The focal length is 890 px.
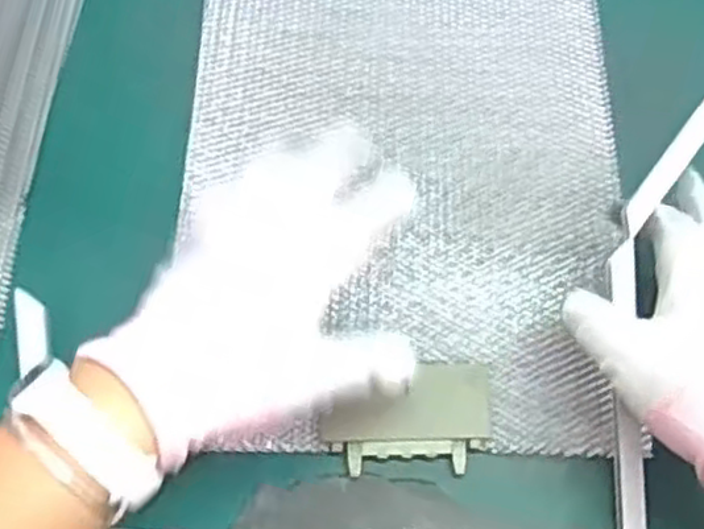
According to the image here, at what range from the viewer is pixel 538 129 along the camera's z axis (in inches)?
21.18

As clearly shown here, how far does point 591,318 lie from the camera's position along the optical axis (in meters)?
0.410

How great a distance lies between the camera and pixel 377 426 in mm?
441

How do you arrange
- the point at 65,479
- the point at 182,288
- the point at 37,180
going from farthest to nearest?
the point at 37,180, the point at 182,288, the point at 65,479

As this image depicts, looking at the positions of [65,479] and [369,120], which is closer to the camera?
[65,479]

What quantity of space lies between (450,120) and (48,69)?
0.800 feet

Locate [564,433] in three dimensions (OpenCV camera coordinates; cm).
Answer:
(10.8, 8.5, 44.3)

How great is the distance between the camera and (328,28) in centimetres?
57.1

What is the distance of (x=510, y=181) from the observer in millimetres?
521

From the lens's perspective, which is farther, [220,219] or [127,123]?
[127,123]

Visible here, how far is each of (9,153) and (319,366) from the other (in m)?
0.229

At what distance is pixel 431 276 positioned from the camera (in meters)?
0.486

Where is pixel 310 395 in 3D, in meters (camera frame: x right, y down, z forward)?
(-0.018, 0.057, 0.388)

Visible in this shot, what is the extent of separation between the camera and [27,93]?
1.716 ft

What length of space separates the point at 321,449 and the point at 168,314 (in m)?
0.108

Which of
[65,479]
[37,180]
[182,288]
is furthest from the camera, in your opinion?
[37,180]

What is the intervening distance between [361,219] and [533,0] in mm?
246

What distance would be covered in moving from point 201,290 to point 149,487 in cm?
9.3

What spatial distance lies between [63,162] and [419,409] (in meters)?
0.265

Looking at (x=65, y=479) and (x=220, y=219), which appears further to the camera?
(x=220, y=219)

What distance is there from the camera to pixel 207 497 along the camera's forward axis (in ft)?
1.421

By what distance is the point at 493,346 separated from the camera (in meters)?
0.467

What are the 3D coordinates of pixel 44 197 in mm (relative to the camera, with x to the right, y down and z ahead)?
(-180, -39, 532)
